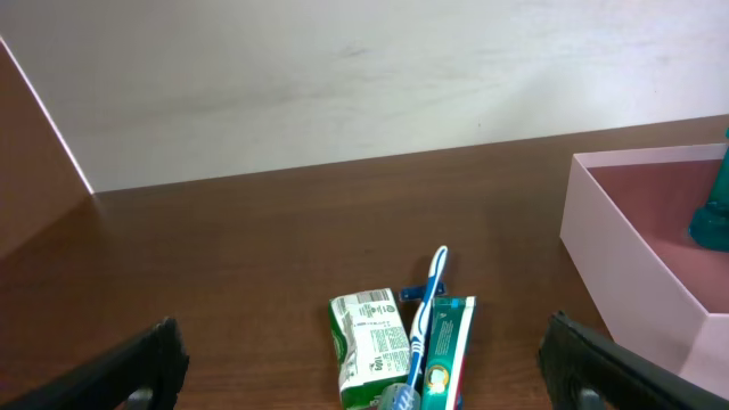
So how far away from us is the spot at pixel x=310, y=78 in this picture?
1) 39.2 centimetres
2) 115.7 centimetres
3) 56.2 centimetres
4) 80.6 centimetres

3)

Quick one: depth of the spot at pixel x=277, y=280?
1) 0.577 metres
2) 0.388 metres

2)

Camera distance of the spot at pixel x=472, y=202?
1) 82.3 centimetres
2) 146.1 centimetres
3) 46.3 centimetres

3)

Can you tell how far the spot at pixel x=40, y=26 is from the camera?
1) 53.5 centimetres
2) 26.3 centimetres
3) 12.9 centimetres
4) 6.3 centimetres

1)

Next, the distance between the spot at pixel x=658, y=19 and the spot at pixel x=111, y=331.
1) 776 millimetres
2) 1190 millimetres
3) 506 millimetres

1)

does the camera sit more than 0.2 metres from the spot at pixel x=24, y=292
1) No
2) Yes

2)

